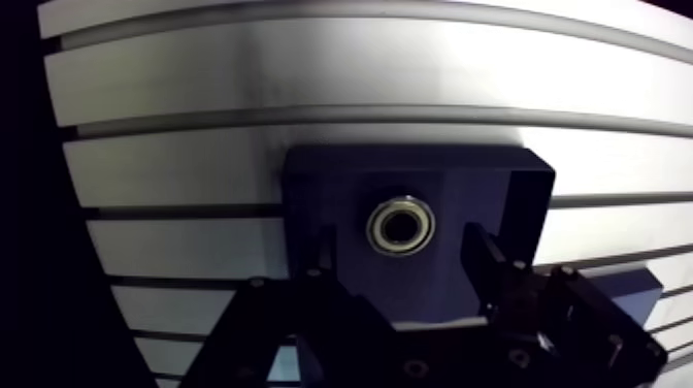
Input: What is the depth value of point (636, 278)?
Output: 22.5 cm.
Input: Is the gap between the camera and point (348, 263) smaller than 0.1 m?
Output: No.
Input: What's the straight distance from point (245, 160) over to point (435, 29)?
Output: 10.9 cm.
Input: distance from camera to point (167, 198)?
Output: 19.8 cm.
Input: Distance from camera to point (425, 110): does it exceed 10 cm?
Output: Yes.
